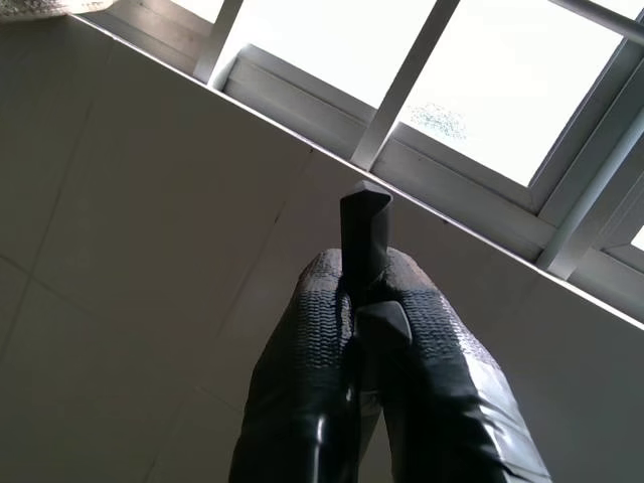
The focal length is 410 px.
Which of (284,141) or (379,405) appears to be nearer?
(379,405)

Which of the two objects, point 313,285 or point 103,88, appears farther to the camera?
point 103,88

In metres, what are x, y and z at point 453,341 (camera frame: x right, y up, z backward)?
(0.021, -0.016, -0.064)

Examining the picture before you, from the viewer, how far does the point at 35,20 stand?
35.1 centimetres

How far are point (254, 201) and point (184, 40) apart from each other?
211 millimetres

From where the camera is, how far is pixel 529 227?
0.38m

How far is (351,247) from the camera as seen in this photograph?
0.250ft

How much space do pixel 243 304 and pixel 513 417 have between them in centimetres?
31.7

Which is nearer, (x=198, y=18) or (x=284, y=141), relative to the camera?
(x=284, y=141)

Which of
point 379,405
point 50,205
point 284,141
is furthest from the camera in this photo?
point 50,205

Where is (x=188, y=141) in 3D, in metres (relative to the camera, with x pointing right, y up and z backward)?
(-0.113, 0.081, -0.347)

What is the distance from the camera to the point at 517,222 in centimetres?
38.2

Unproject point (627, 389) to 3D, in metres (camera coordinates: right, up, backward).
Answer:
(0.227, -0.114, -0.302)

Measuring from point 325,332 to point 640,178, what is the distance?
410 mm

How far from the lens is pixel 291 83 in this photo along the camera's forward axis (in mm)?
408

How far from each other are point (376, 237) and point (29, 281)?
1.494 feet

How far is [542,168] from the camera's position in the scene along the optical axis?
382 millimetres

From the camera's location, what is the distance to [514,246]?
0.39 meters

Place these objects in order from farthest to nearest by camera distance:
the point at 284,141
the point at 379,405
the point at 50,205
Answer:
the point at 50,205, the point at 284,141, the point at 379,405

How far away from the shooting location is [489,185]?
1.271ft

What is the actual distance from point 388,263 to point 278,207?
0.26 meters

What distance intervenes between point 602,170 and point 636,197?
4.4 cm

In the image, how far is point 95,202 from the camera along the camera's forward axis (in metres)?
0.38
